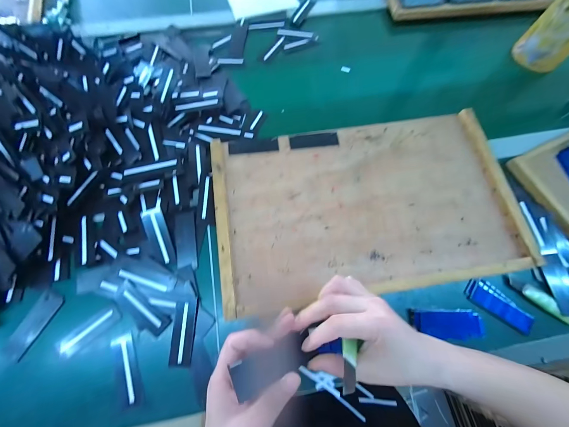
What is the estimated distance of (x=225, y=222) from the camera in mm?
393

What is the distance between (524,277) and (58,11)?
1.04m

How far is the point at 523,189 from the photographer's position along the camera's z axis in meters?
0.43

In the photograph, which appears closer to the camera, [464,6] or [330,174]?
[330,174]

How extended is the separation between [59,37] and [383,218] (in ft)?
2.04

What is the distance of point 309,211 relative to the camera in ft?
1.36

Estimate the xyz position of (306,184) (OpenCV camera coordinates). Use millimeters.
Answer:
(39, -50, 430)

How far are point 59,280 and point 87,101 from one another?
0.28m

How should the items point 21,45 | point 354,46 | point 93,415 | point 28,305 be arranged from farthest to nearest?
point 354,46
point 21,45
point 28,305
point 93,415

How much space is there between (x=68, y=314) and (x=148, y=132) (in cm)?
30.5

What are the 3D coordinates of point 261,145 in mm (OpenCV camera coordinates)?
(-43, -126, 458)

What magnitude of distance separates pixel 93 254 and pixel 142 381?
0.657 feet

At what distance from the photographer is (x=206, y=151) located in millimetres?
451

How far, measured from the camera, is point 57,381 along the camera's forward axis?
341mm

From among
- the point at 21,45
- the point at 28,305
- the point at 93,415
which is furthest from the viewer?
the point at 21,45

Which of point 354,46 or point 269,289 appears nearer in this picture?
point 269,289

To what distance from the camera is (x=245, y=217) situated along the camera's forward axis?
1.345 feet

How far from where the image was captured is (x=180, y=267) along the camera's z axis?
38.3 centimetres

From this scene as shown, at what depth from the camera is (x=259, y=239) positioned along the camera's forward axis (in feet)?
1.31

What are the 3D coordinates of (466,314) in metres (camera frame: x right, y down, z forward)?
(0.274, 0.151, 0.369)

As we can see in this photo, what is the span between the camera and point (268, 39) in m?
0.56

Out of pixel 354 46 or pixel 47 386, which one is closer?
pixel 47 386

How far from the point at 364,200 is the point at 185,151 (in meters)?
0.32
